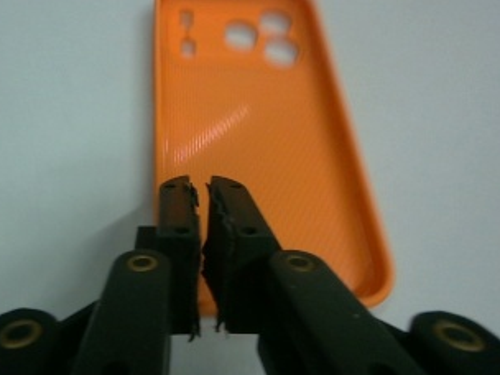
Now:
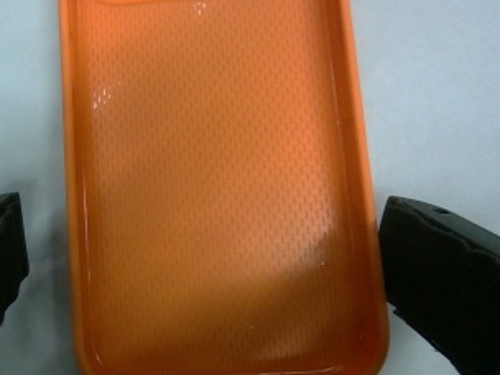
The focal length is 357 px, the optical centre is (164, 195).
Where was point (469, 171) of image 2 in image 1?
[426, 176]
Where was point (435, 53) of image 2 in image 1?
[390, 107]
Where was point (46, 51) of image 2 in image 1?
[134, 81]
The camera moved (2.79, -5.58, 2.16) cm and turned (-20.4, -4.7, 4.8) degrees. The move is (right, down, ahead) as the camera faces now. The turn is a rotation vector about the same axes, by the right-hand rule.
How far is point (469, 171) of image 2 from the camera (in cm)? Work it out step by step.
In image 1: (426, 176)
Lens distortion: small
Without the rotation = (426, 176) rotated by (20.4, 4.7, -4.8) degrees = (497, 5)
Shift in y = 5 - 171 = -166 px
Pixels from centre = 5 - 195 = -190 px
Depth = (focal length · move down - pixels from centre · move ahead) / shift = (357 · (-5.58) - (-190) · 2.16) / (-166) = (-1992.06 - (-410.4)) / (-166) = -1581.66 / (-166) = 9.5 cm
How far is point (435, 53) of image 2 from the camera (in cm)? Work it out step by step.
In image 1: (390, 107)
Lens distortion: small
Without the rotation = (390, 107) rotated by (20.4, 4.7, -4.8) degrees = (467, -87)
Shift in y = -87 - 53 = -140 px
Pixels from centre = -87 - 195 = -282 px
Depth = (focal length · move down - pixels from centre · move ahead) / shift = (357 · (-5.58) - (-282) · 2.16) / (-140) = (-1992.06 - (-609.12)) / (-140) = -1382.94 / (-140) = 9.9 cm
